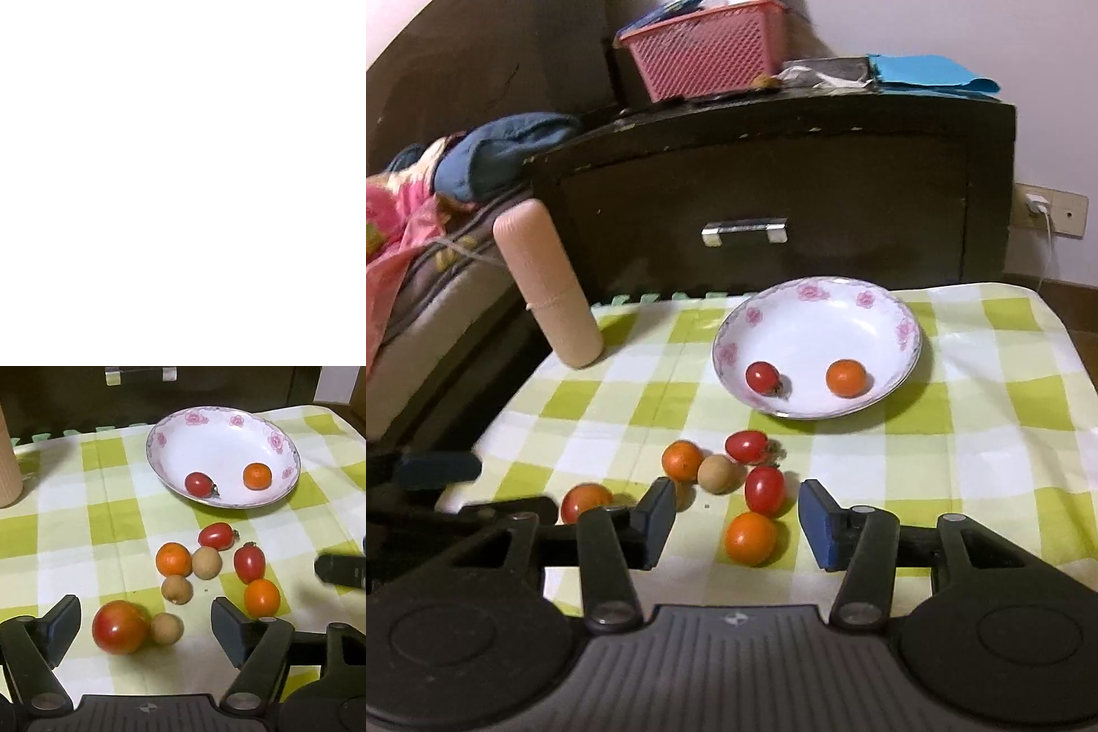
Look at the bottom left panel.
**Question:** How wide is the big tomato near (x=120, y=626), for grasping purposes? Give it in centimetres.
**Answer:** about 4.4 centimetres

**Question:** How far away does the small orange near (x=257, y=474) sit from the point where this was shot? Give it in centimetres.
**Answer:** about 35.4 centimetres

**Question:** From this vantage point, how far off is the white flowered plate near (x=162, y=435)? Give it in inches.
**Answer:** about 15.9 inches

